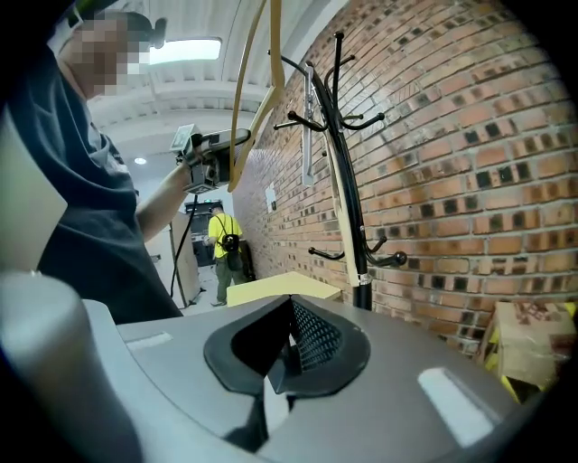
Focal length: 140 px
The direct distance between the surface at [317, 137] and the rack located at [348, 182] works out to 640 mm.
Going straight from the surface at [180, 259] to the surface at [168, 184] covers 2653 mm.
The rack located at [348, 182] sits 298 mm from the camera.
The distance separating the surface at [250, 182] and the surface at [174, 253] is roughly 1901 mm.
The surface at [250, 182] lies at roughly 2443 mm from the camera.
